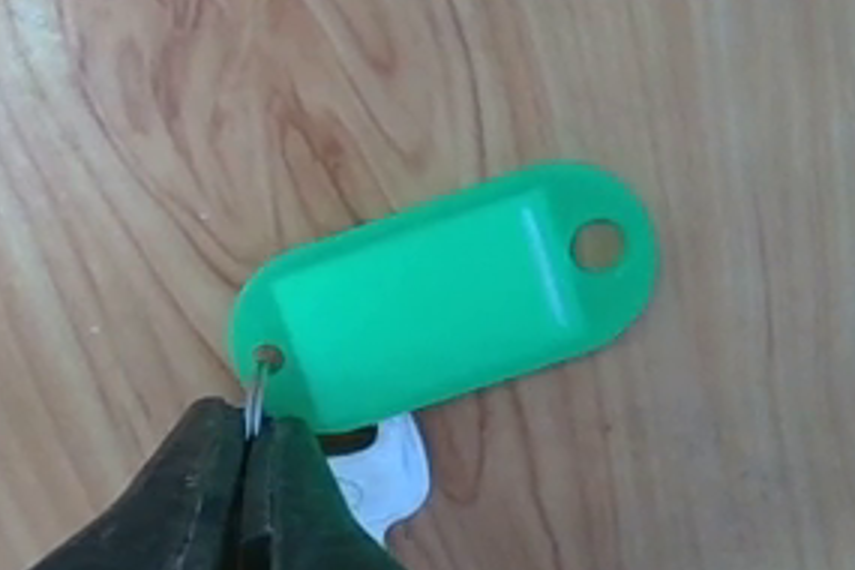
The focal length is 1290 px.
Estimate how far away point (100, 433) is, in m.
0.158
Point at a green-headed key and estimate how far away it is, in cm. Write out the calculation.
Pixel: (445, 295)
Endpoints: (236, 368), (651, 230)
Size in the image = sqrt((651 - 236)^2 + (368 - 230)^2) = 437 px
Physical size ≈ 5.0 cm
Depth = focal length * physical size / size in the image = 1290 * 5.0 / 437 = 14.8 cm
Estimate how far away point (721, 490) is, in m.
0.158
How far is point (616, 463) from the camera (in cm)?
15.7
